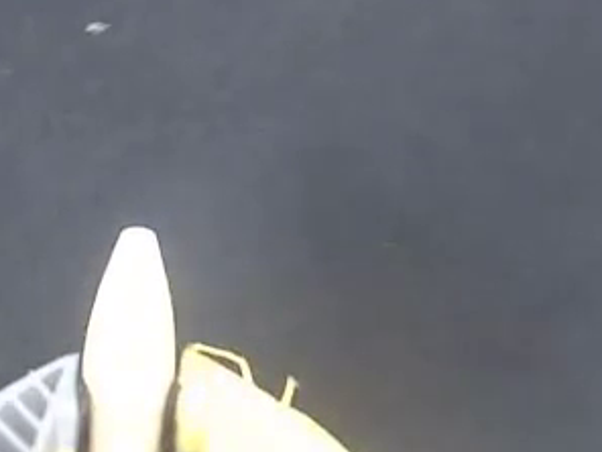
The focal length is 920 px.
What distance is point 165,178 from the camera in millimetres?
223

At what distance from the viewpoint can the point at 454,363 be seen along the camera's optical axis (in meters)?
0.27

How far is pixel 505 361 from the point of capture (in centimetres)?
27.5

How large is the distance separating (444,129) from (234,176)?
5.6cm

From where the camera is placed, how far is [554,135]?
0.26 metres

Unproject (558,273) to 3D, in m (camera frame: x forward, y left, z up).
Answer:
(0.273, -0.070, -0.013)

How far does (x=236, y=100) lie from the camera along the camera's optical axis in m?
0.22

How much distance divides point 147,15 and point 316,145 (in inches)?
2.14

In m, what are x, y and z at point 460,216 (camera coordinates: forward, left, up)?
(0.256, -0.042, 0.003)

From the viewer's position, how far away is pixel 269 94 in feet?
0.74

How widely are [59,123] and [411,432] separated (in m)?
0.13

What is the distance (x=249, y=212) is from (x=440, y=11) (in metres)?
0.07

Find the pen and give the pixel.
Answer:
(121, 393)

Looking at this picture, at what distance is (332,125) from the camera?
0.23 meters

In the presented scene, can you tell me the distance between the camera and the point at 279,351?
24.9 centimetres
